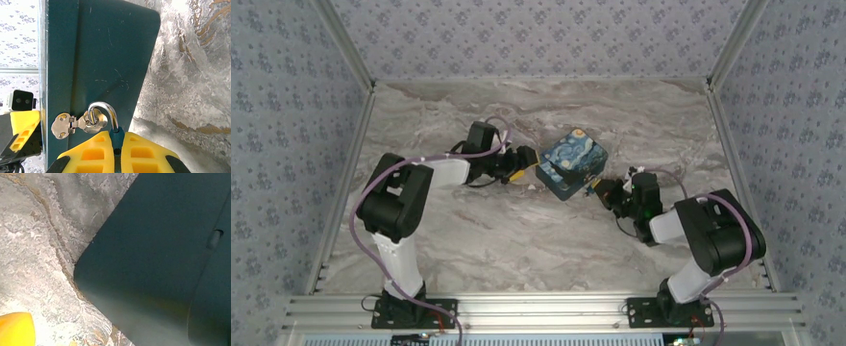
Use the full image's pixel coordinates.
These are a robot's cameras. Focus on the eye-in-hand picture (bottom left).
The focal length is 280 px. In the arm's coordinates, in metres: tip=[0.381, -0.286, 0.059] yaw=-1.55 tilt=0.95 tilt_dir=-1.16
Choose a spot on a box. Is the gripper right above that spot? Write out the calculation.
Box: pixel (185, 231)
Where the gripper would land: (136, 327)
Error right in the image ≈ 0.026 m
Error up in the image ≈ 0.030 m
Image right, in the arm's axes = (cos(yaw), sin(yaw)) = (cos(-1.55), sin(-1.55)) = (0.021, -1.000)
Image up, in the arm's axes = (-sin(yaw), cos(yaw)) = (1.000, 0.021)
Move = error right × image right + error up × image up = 0.026 × (0.021, -1.000) + 0.030 × (1.000, 0.021) = (0.031, -0.025) m
New position = tip + move = (0.381, -0.286) + (0.031, -0.025) = (0.412, -0.311) m
Distance to move = √(0.031² + (-0.025)²) = 0.040 m
Lined up (within 0.02 m)? 0.040 ≥ 0.02, so no
